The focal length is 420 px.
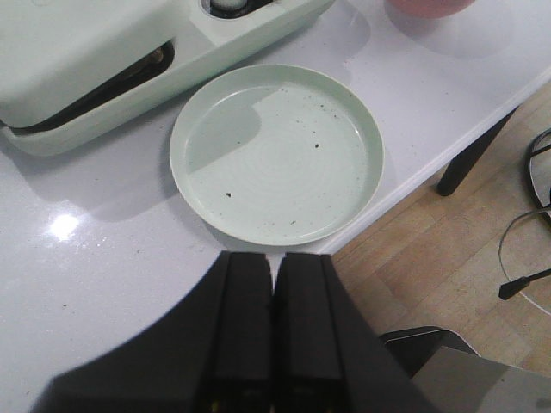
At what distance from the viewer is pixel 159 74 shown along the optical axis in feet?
1.123

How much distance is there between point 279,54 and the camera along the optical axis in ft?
1.439

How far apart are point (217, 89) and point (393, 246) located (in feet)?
2.926

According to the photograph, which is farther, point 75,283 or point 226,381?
point 75,283

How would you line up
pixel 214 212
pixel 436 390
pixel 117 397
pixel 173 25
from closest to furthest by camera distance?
1. pixel 117 397
2. pixel 173 25
3. pixel 214 212
4. pixel 436 390

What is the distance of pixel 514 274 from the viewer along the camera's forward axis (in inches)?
44.97

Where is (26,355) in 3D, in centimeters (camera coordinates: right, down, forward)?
(-17.4, 11.7, 29.6)

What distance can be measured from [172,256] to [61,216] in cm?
9.8

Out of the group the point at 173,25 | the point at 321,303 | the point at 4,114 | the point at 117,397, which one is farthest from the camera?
the point at 173,25

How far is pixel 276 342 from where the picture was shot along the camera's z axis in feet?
0.296

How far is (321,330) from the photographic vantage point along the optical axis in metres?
0.082

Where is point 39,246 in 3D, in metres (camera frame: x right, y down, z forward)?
(-0.185, 0.046, 0.333)

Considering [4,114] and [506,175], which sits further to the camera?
[506,175]

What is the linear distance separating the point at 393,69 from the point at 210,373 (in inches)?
16.51

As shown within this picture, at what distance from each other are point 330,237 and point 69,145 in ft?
0.723

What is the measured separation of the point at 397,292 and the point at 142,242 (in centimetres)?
90.2

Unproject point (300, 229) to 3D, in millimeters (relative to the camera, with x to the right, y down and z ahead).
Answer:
(19, 34, 345)

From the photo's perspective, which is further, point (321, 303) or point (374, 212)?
point (374, 212)

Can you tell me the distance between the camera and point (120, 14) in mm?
294

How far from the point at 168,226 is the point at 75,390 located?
0.953 ft

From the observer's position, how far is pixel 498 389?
0.618 metres

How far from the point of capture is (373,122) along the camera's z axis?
37.9cm

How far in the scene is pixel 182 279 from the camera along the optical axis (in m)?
0.327
